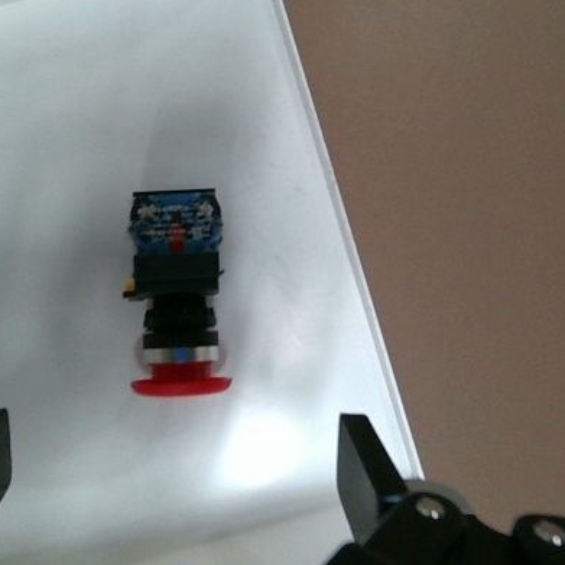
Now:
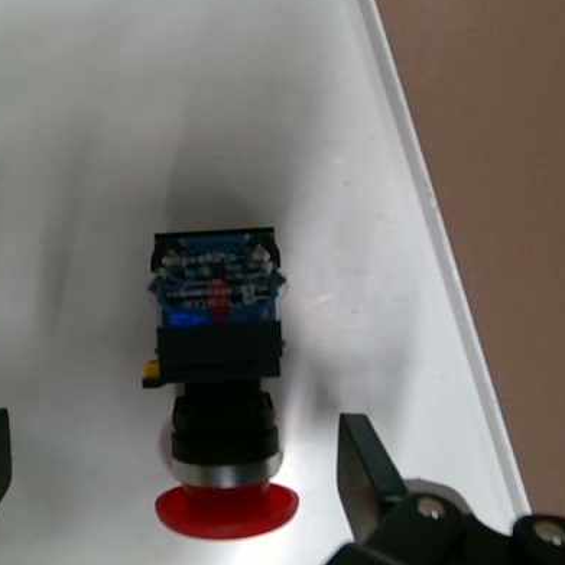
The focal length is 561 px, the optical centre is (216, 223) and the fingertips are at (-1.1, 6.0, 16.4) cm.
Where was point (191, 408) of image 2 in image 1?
[156, 311]
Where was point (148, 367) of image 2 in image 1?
[127, 284]
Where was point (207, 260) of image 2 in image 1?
[169, 210]
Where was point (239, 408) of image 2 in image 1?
[189, 311]
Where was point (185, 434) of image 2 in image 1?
[152, 328]
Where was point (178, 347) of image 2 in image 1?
[148, 269]
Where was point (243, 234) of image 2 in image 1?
[194, 193]
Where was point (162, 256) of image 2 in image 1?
[138, 208]
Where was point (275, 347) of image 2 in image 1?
[214, 269]
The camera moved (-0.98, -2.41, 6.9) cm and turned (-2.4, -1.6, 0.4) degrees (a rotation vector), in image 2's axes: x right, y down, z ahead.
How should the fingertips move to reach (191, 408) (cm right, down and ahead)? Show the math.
Same point in image 1: (156, 311)
Lens distortion: small
Without the rotation = (156, 311) rotated by (2.4, 1.6, -0.4) degrees = (173, 287)
Parallax in y = 287 - 408 = -121 px
Pixels from centre = 287 - 223 = 64 px
Depth = (focal length × move down - pixels from centre × move ahead) / parallax = (561 × (-2.41) - 64 × 6.9) / (-121) = (-1352.01 - 441.6) / (-121) = -1793.61 / (-121) = 14.8 cm
Right of the camera = (x - centre x) × depth / focal length = (191 - 216) × 14.8 / 561 = -0.7 cm
Down from the camera = (y - centre y) × depth / focal length = (408 - 223) × 14.8 / 561 = 4.9 cm
From the fingertips = (right, down, depth) - fingertips = (-0.7, 4.9, 14.8) - (-1.1, 6.0, 16.4) = (0.4, -1.1, -1.6) cm
If I closed now, would that point be between the fingertips? maybe
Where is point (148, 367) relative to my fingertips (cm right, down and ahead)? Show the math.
Same point in image 1: (127, 284)
Lens distortion: small
Without the rotation = (127, 284) rotated by (2.4, 1.6, -0.4) degrees = (144, 261)
Parallax in y = 261 - 367 = -106 px
Pixels from centre = 261 - 223 = 38 px
Depth = (focal length × move down - pixels from centre × move ahead) / parallax = (561 × (-2.41) - 38 × 6.9) / (-106) = (-1352.01 - 262.2) / (-106) = -1614.21 / (-106) = 15.2 cm
Right of the camera = (x - centre x) × depth / focal length = (148 - 216) × 15.2 / 561 = -1.8 cm
Down from the camera = (y - centre y) × depth / focal length = (367 - 223) × 15.2 / 561 = 3.9 cm
From the fingertips = (right, down, depth) - fingertips = (-1.8, 3.9, 15.2) - (-1.1, 6.0, 16.4) = (-0.7, -2.1, -1.2) cm
If I closed now, would that point be between the fingertips? no
